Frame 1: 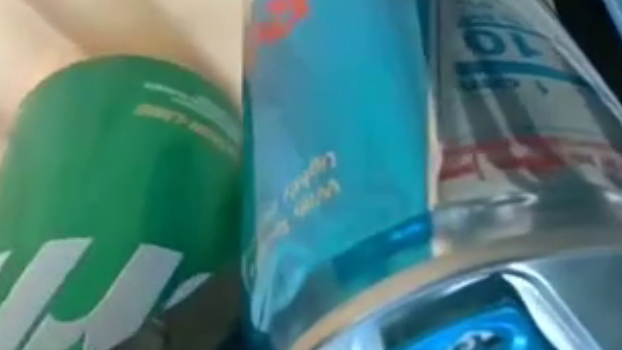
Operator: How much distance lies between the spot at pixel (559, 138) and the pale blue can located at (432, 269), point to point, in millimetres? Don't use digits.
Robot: twenty millimetres
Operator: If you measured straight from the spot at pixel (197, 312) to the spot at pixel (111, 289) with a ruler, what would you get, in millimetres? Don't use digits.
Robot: sixty-one millimetres
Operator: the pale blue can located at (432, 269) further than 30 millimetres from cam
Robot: yes
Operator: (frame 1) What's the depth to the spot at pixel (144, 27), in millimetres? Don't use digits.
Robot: one hundred eighty-four millimetres
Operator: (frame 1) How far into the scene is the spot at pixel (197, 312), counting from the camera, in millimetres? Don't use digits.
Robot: eighty millimetres
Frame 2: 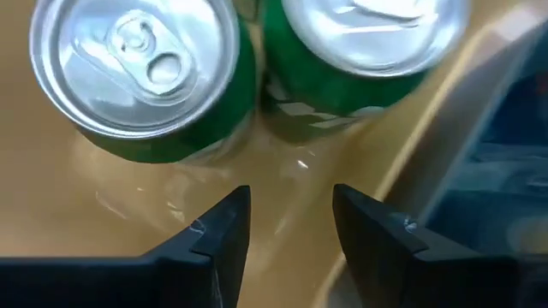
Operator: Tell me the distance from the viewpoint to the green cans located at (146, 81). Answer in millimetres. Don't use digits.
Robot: seventy-three millimetres
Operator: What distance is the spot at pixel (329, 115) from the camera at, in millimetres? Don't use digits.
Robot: one hundred five millimetres
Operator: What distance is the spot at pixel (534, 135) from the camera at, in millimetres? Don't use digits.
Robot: one hundred forty-seven millimetres
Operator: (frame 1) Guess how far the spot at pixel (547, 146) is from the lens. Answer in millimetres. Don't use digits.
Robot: sixty-five millimetres
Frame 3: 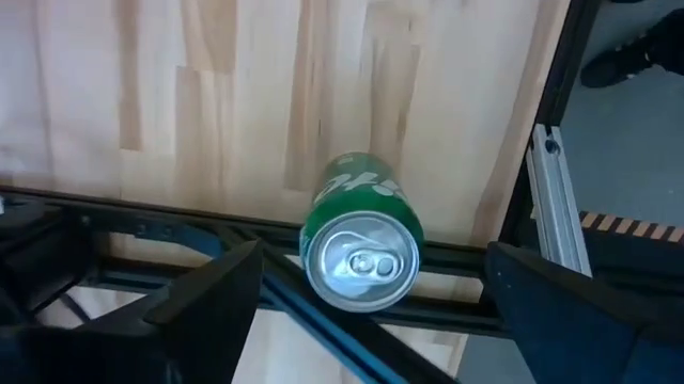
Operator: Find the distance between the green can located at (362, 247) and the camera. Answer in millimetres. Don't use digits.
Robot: one hundred sixty-two millimetres
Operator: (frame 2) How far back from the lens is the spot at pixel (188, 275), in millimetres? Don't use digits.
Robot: forty-five millimetres
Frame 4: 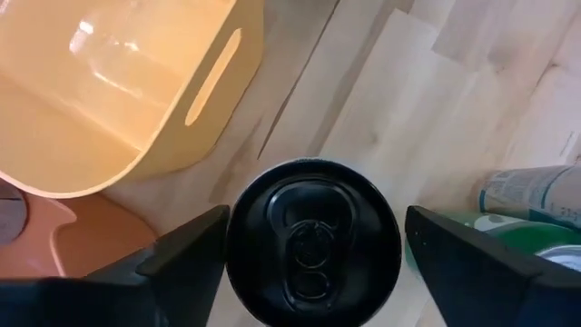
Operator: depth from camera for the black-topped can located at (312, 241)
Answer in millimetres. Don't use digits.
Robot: ninety millimetres
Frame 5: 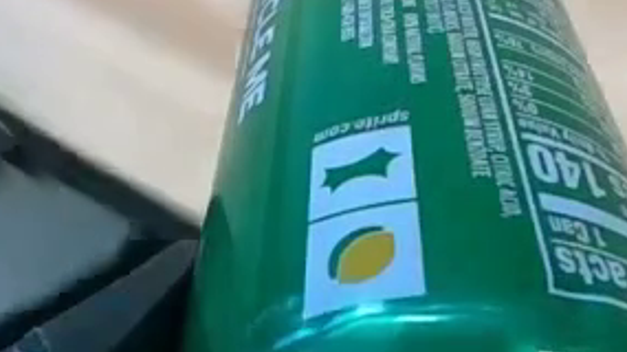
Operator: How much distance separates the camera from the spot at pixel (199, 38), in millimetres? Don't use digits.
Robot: two hundred eighty-one millimetres
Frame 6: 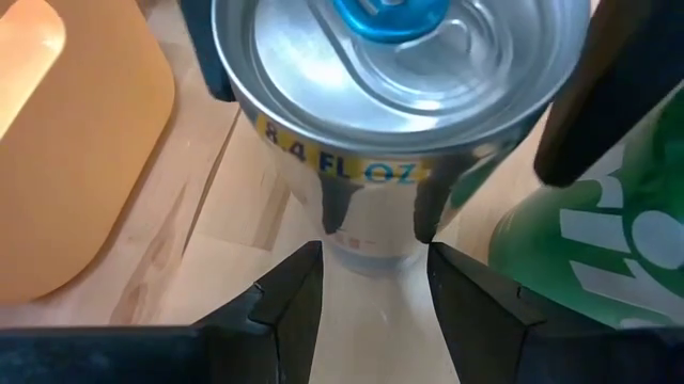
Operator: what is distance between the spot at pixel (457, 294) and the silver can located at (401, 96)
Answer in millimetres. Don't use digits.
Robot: fifty-one millimetres
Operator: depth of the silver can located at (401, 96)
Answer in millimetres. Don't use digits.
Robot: fifty-seven millimetres
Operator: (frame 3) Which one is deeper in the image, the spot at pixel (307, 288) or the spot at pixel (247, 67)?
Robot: the spot at pixel (247, 67)
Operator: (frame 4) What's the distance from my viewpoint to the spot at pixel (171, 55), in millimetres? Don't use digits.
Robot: two hundred fifty-three millimetres
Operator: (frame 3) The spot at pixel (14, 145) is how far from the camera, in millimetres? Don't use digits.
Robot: two hundred seventy-three millimetres
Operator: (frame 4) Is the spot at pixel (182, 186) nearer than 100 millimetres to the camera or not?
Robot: no
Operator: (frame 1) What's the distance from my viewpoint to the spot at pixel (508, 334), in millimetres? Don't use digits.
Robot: seventy millimetres
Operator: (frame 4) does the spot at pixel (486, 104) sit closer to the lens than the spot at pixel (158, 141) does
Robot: no
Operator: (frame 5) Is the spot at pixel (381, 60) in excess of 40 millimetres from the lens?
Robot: yes
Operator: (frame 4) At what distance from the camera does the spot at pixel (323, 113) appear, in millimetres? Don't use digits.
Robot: two hundred forty-six millimetres
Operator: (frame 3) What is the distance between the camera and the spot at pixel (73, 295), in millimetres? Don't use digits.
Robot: three hundred eighteen millimetres
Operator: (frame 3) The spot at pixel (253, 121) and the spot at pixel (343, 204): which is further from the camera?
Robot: the spot at pixel (253, 121)
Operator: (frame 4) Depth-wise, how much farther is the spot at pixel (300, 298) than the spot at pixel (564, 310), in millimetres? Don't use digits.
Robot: thirty-eight millimetres
